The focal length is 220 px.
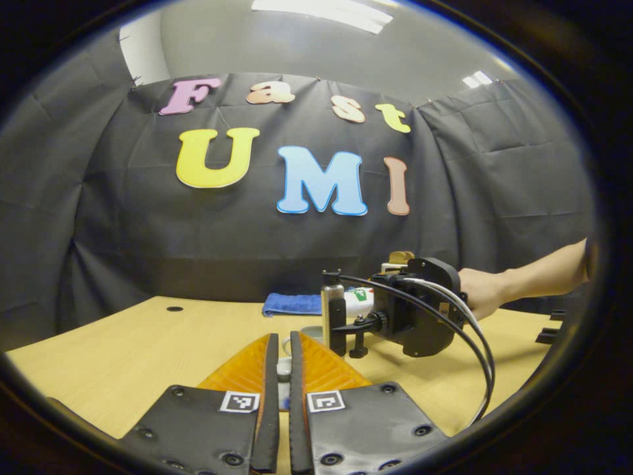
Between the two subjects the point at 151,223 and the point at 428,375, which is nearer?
the point at 428,375

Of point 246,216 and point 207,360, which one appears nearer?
point 207,360

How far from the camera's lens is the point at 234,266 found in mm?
751

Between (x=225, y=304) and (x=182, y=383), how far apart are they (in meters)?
0.539

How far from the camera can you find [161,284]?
679 millimetres

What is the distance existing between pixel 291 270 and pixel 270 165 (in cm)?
49.5

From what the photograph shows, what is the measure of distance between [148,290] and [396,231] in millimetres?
1173

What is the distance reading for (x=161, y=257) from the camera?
65.3 centimetres

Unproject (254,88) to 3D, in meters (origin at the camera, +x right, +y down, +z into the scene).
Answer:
(-0.286, -0.935, 0.844)

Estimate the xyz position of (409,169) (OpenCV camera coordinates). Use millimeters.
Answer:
(537, -422, 1045)

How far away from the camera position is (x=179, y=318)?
0.500m

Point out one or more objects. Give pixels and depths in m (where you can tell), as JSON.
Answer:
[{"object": "cable", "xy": [481, 356]}, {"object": "teapot lid", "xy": [284, 368]}, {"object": "table", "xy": [134, 350], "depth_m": 0.248}, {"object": "folded blue cloth", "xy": [292, 304], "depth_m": 0.692}]

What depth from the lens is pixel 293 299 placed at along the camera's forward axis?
2.493 feet

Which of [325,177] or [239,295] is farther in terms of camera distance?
[325,177]

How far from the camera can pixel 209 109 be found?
755 mm

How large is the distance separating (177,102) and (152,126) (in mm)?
219

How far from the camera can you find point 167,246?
662mm

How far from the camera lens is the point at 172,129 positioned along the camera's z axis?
0.685 meters
